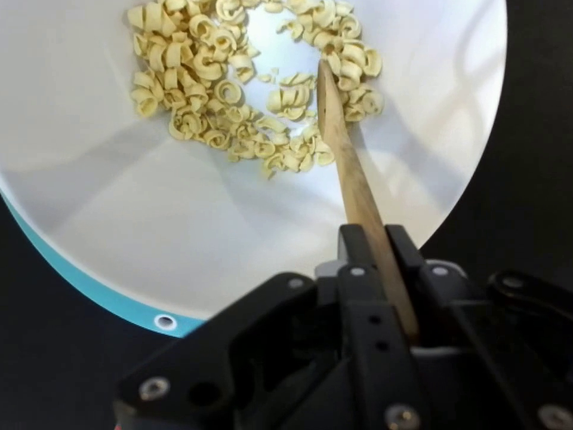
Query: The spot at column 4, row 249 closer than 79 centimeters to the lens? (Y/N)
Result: Y
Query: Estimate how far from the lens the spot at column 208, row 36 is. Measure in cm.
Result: Around 34 centimeters.
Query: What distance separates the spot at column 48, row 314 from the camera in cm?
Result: 49 centimeters or so.
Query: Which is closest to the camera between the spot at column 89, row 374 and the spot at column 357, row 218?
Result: The spot at column 357, row 218 is nearer the lens.
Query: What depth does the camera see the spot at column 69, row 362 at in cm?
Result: The camera is 51 centimeters from the spot at column 69, row 362.
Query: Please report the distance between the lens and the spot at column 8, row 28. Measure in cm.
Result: I'd estimate 24 centimeters.
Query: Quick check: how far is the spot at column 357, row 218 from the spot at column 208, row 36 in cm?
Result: That's roughly 24 centimeters.
